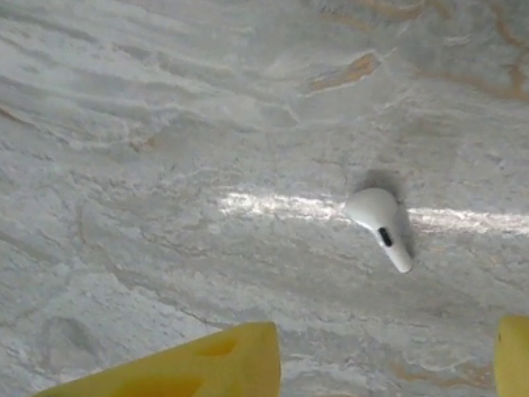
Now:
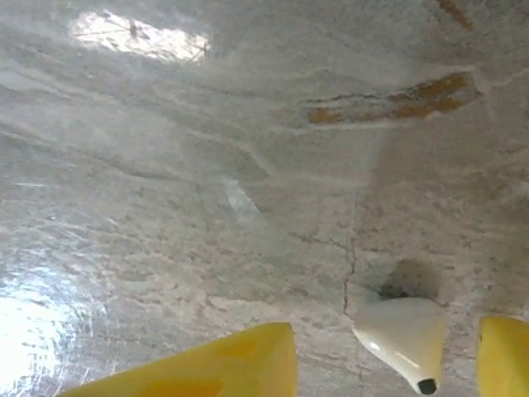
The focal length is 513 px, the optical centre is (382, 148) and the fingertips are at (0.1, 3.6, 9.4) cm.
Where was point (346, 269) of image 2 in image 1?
[342, 180]
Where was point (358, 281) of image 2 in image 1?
[350, 188]
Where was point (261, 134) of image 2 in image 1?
[292, 99]
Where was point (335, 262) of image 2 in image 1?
[336, 176]
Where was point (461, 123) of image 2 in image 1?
[376, 79]
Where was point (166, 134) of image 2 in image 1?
[253, 106]
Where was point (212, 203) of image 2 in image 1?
[274, 144]
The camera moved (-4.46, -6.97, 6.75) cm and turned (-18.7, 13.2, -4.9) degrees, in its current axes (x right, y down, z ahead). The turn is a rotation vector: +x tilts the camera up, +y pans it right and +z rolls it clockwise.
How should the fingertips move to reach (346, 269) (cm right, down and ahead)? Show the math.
In image 1: (342, 180)
Lens distortion: small
With the camera's turn undone = (342, 180) rotated by (18.7, -13.2, 4.9) degrees = (219, -3)
Disparity in y = -3 - 269 = -272 px
Pixels from centre = -3 - 148 = -151 px
Depth = (focal length * move down - pixels from centre * move ahead) / disparity = (513 * (-6.97) - (-151) * 6.75) / (-272) = (-3575.61 - (-1019.25)) / (-272) = -2556.36 / (-272) = 9.4 cm
Right of the camera = (x - centre x) * depth / focal length = (346 - 382) * 9.4 / 513 = -0.7 cm
Down from the camera = (y - centre y) * depth / focal length = (269 - 148) * 9.4 / 513 = 2.2 cm
Offset = (right, down, depth) - fingertips = (-0.7, 2.2, 9.4) - (0.1, 3.6, 9.4) = (-0.8, -1.4, 0.0) cm
Between the fingers? maybe
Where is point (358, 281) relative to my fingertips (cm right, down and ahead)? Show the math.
In image 1: (350, 188)
Lens distortion: small
With the camera's turn undone = (350, 188) rotated by (18.7, -13.2, 4.9) degrees = (228, 7)
Disparity in y = 7 - 281 = -274 px
Pixels from centre = 7 - 148 = -141 px
Depth = (focal length * move down - pixels from centre * move ahead) / disparity = (513 * (-6.97) - (-141) * 6.75) / (-274) = (-3575.61 - (-951.75)) / (-274) = -2623.86 / (-274) = 9.6 cm
Right of the camera = (x - centre x) * depth / focal length = (358 - 382) * 9.6 / 513 = -0.4 cm
Down from the camera = (y - centre y) * depth / focal length = (281 - 148) * 9.6 / 513 = 2.5 cm
Offset = (right, down, depth) - fingertips = (-0.4, 2.5, 9.6) - (0.1, 3.6, 9.4) = (-0.5, -1.1, 0.2) cm
Between the fingers? maybe
